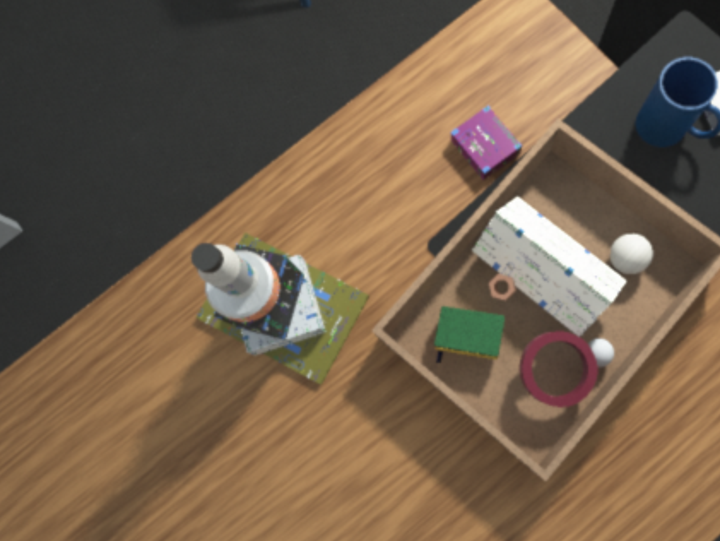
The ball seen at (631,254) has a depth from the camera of 79.0 cm.
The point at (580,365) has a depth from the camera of 81.4 cm.
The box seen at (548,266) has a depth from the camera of 77.0 cm.
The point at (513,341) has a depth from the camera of 83.8 cm.
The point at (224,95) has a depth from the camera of 175.8 cm.
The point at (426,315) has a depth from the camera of 86.8 cm.
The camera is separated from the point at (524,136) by 92.1 cm.
